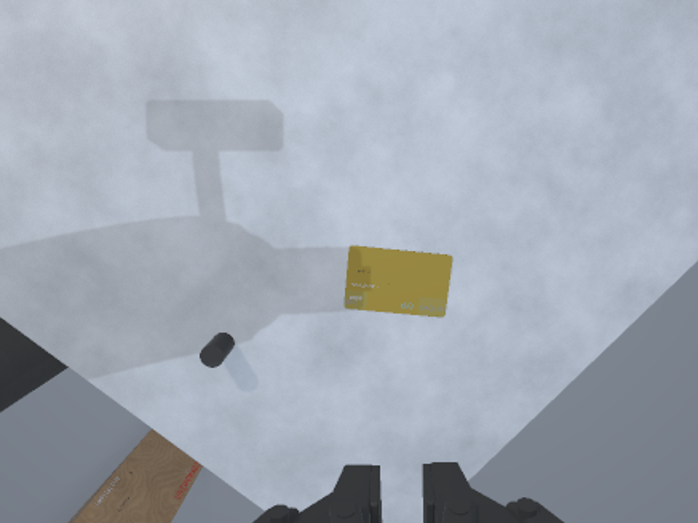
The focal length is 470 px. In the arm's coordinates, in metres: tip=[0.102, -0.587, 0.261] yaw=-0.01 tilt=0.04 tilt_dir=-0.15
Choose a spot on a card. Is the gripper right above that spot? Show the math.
Card: pixel (396, 282)
Where the gripper would land: (382, 276)
Error right in the picture ≈ 0.012 m
Error up in the picture ≈ -0.006 m
Picture right, in the arm's axes = (cos(yaw), sin(yaw)) = (cos(-0.01), sin(-0.01)) = (1.000, -0.010)
Picture up, in the arm's axes = (-sin(yaw), cos(yaw)) = (0.010, 1.000)
Move = error right × picture right + error up × picture up = 0.012 × (1.000, -0.010) + (-0.006) × (0.010, 1.000) = (0.012, -0.006) m
Target = tip + move = (0.102, -0.587) + (0.012, -0.006) = (0.114, -0.593) m
Distance to move = √(0.012² + (-0.006)²) = 0.013 m
Lined up (within 0.02 m)? 0.013 < 0.02, so yes
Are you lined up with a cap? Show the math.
Cap: pixel (216, 349)
Where the gripper would land: (382, 276)
Error right in the picture ≈ -0.132 m
Error up in the picture ≈ -0.046 m
Picture right, in the arm's axes = (cos(yaw), sin(yaw)) = (cos(-0.01), sin(-0.01)) = (1.000, -0.010)
Picture up, in the arm's axes = (-sin(yaw), cos(yaw)) = (0.010, 1.000)
Move = error right × picture right + error up × picture up = -0.132 × (1.000, -0.010) + (-0.046) × (0.010, 1.000) = (-0.132, -0.045) m
Target = tip + move = (0.102, -0.587) + (-0.132, -0.045) = (-0.030, -0.632) m
Distance to move = √((-0.132)² + (-0.045)²) = 0.139 m
Lined up (within 0.02 m)? 0.139 ≥ 0.02, so no
